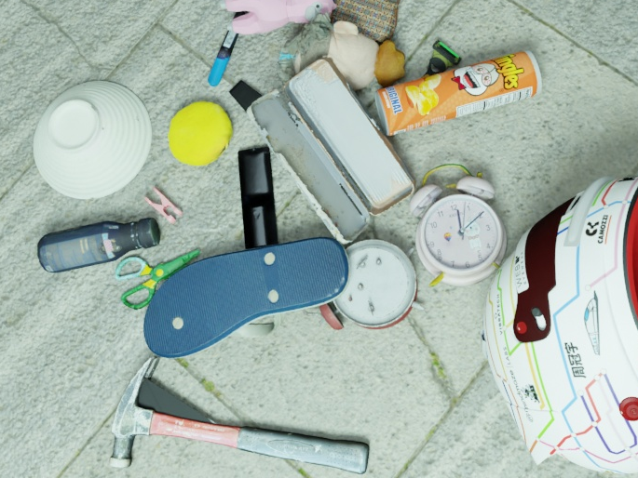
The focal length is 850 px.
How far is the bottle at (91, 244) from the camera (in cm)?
115.3
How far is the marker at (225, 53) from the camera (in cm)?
123.2
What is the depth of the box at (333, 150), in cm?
109.0
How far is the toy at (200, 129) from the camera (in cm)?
118.7
